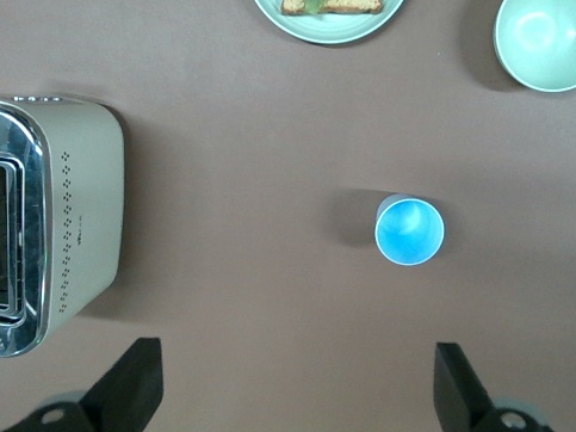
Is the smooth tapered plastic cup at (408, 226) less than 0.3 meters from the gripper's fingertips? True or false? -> false
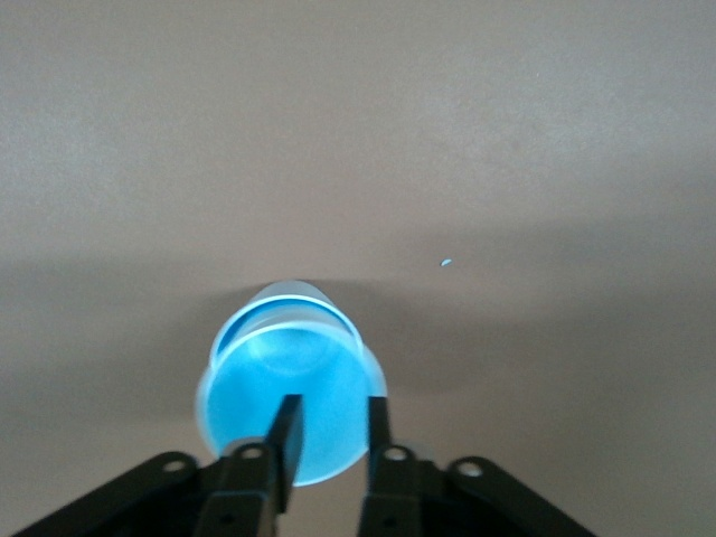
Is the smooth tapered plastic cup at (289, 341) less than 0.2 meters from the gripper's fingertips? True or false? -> true
